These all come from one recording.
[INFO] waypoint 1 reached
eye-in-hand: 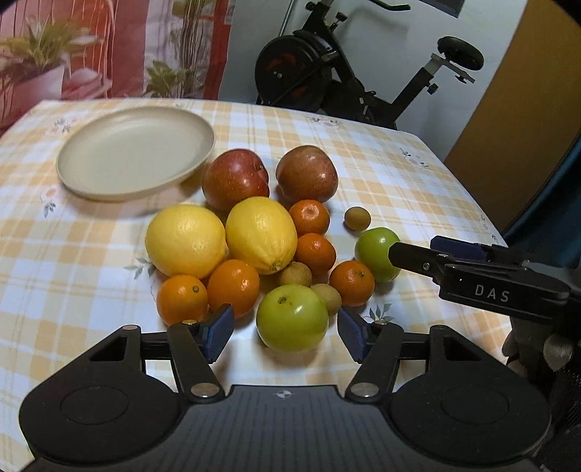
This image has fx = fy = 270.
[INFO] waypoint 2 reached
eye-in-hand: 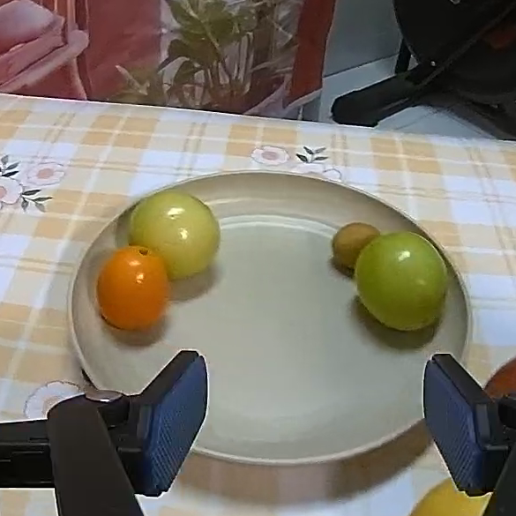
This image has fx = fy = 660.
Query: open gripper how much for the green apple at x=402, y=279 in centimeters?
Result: Around 4.8 cm.
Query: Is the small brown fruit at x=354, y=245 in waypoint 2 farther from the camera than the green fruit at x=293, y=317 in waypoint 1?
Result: Yes.
